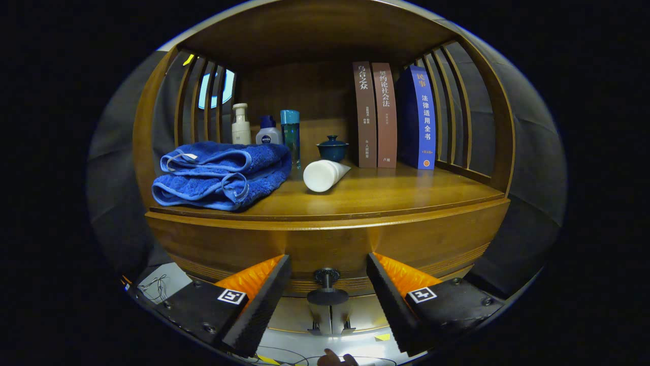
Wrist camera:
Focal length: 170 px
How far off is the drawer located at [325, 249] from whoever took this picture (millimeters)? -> about 129 millimeters
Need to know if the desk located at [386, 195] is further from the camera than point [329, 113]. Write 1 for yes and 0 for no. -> 0
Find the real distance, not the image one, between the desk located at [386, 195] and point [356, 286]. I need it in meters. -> about 0.114 meters
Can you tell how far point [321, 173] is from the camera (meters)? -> about 0.180 meters
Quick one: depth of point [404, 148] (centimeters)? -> about 36.1 centimeters
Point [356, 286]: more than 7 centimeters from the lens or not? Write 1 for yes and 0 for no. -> 1
